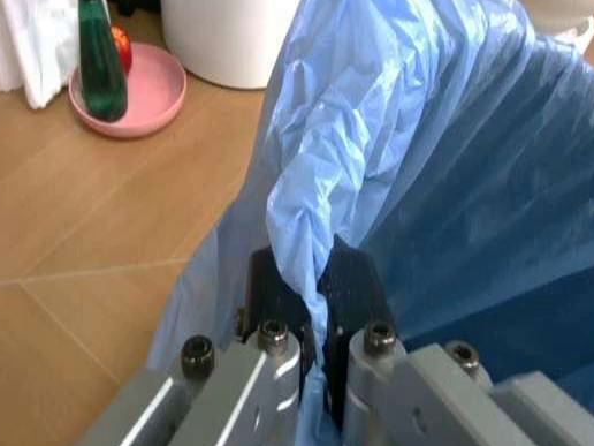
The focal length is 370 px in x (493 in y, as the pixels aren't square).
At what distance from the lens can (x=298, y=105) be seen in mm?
124

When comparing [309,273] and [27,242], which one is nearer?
[309,273]

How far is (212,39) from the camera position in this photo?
0.732 metres

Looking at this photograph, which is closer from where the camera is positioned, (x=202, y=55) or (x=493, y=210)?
(x=493, y=210)

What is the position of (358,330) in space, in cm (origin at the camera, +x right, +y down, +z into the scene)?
(1.5, 2.0, 9.5)

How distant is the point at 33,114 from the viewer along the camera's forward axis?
643mm

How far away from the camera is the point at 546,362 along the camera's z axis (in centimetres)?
22.2

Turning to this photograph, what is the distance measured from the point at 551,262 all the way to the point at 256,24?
63.2cm

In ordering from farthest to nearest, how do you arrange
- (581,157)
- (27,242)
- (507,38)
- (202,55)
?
1. (202,55)
2. (27,242)
3. (581,157)
4. (507,38)

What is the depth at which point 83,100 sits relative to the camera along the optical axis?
0.646 metres

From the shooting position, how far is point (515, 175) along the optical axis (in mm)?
195

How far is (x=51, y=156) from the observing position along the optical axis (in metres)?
0.606

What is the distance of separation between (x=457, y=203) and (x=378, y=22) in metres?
0.107

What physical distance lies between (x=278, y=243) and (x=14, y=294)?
0.541 meters

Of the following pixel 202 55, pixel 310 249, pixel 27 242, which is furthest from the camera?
pixel 202 55

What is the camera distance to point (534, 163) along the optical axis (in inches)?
7.55

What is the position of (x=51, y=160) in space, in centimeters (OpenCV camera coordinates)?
(-41.6, -7.9, 60.0)

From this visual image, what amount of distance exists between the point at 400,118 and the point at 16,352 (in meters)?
0.518

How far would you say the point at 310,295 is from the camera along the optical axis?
10.0 centimetres

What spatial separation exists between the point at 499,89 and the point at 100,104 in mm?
649

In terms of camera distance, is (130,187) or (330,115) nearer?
(330,115)

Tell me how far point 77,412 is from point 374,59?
465 mm

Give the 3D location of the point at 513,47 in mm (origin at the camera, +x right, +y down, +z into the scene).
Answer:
(93, -56, 167)
